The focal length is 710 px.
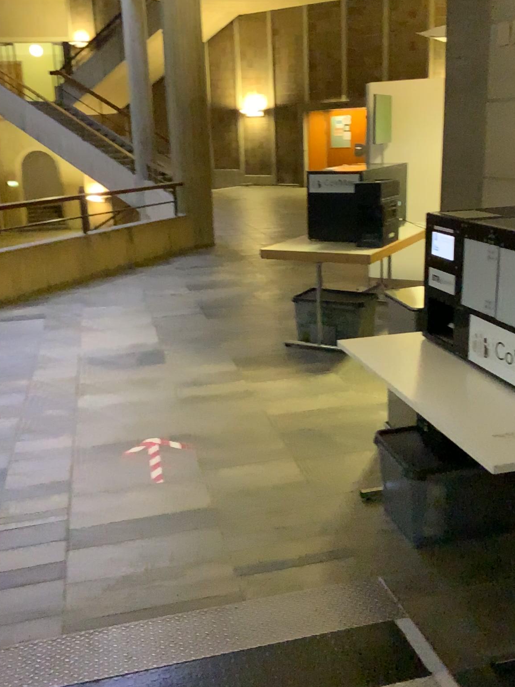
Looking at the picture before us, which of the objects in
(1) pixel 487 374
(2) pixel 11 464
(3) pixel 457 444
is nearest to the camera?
(3) pixel 457 444

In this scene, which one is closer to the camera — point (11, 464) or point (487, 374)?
point (487, 374)

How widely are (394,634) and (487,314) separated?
1071 millimetres

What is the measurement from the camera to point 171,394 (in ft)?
14.2

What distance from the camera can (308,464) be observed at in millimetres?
3431

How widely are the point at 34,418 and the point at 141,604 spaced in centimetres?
191

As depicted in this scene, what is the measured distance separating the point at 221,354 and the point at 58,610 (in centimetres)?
269

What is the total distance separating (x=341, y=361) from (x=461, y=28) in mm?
2140

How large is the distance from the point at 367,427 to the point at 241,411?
73cm

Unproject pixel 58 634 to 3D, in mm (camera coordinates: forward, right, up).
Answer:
(2318, -638, -933)

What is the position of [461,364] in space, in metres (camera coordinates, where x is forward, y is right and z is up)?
(2.54, 0.74, -0.08)

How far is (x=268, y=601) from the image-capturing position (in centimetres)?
244

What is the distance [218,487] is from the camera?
323cm

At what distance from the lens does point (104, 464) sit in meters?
3.49

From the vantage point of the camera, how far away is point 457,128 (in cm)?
381

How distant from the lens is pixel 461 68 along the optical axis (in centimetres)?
373

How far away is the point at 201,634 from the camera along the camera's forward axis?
2.27 meters

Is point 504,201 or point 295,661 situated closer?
point 295,661

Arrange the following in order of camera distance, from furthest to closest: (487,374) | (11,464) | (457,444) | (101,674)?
(11,464), (487,374), (101,674), (457,444)

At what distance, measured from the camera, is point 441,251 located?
8.76 ft

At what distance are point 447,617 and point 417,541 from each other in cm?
45

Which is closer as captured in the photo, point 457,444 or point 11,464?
point 457,444

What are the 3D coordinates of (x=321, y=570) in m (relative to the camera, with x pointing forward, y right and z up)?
(2.59, 0.23, -0.83)
